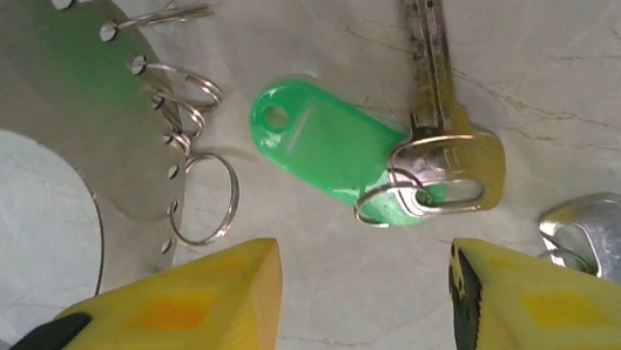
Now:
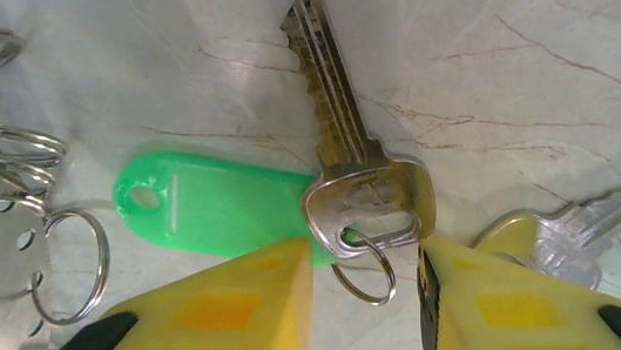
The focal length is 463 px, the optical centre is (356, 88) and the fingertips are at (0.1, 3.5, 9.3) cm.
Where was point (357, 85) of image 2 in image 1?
[475, 74]
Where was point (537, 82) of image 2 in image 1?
out of view
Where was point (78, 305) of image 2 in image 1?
[205, 234]
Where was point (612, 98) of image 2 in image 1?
out of view
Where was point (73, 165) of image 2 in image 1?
[220, 115]
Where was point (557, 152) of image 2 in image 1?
out of view
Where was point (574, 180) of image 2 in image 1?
out of view
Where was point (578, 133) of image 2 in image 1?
out of view
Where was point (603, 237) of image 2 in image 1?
out of view
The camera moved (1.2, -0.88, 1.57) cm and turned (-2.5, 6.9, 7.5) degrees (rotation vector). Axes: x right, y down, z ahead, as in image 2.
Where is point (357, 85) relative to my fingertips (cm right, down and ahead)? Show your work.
Match in image 1: (475, 74)
Lens distortion: small
With the camera's turn undone = (475, 74) rotated by (2.5, -6.9, -7.5) degrees = (413, 43)
Parallax in x = 413 - 357 = 56 px
Pixels from centre = 413 - 356 = 57 px
Depth = (focal length * move right - pixels from centre * move ahead) / parallax = (463 * 1.2 - 57 * 1.57) / 56 = (555.6 - 89.49) / 56 = 466.11 / 56 = 8.3 cm
Right of the camera = (x - centre x) * depth / focal length = (357 - 356) * 8.3 / 463 = 0.0 cm
Down from the camera = (y - centre y) * depth / focal length = (85 - 88) * 8.3 / 463 = -0.1 cm
From the fingertips = (right, down, depth) - fingertips = (0.0, -0.1, 8.3) - (0.1, 3.5, 9.3) = (-0.1, -3.6, -1.0) cm
Between the fingers? no
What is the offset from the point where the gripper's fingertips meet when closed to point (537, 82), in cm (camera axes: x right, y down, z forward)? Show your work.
Match in image 1: out of view, so can't triangulate
Depth by eye ≈ 7.7 cm
Right of the camera = (x - centre x) * depth / focal length = (537 - 356) * 7.7 / 463 = 3.0 cm
Down from the camera = (y - centre y) * depth / focal length = (82 - 88) * 7.7 / 463 = -0.1 cm
From the fingertips = (right, down, depth) - fingertips = (3.0, -0.1, 7.7) - (0.1, 3.5, 9.3) = (2.9, -3.6, -1.6) cm
Between the fingers? no
